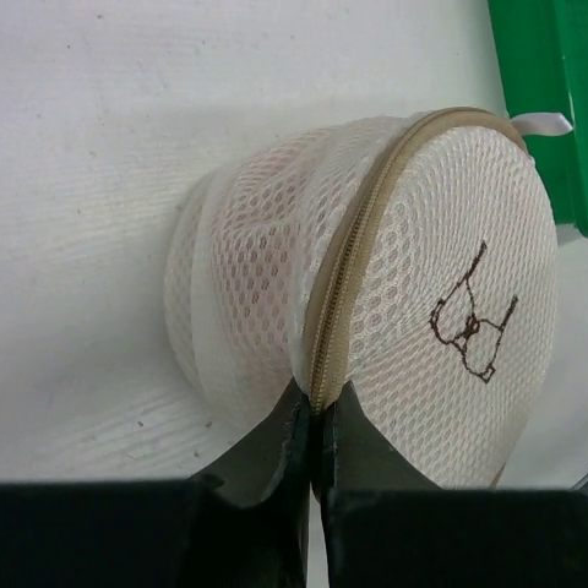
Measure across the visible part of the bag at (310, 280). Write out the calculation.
Physical size ~ 17.6 cm
Opposite edges: (168, 265), (555, 308)
Size in pixels = sqrt((555 - 168)**2 + (308 - 265)**2) = 389 px
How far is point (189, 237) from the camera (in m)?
0.219
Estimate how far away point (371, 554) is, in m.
0.031
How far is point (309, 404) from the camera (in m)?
0.112
